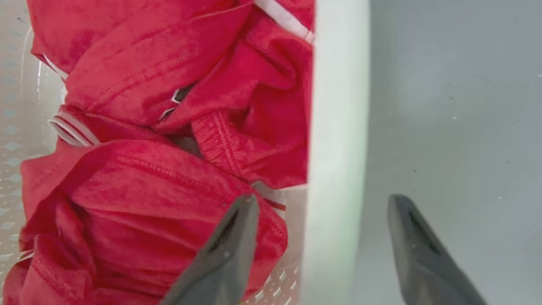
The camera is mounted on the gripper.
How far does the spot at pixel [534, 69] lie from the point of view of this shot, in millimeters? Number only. 205
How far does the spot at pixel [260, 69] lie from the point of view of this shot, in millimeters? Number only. 221
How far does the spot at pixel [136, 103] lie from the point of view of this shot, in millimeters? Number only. 220
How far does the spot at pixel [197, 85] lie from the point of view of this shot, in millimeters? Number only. 219
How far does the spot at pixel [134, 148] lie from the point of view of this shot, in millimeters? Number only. 209
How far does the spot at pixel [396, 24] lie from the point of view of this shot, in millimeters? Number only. 232
